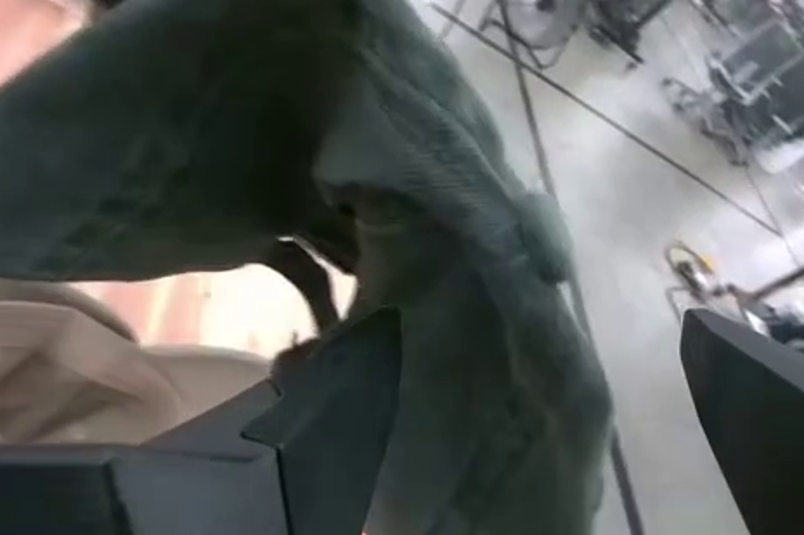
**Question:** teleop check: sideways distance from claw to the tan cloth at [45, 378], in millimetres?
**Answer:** left by 266

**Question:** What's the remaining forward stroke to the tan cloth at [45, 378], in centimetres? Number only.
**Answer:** 17.5

